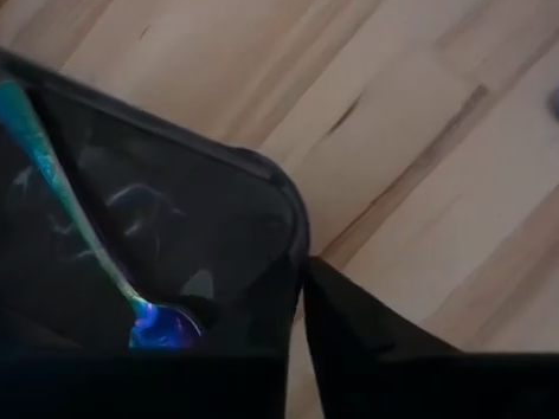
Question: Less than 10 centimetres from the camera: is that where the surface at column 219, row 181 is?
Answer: no

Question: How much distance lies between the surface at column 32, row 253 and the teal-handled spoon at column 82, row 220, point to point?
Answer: Just about 40 millimetres.

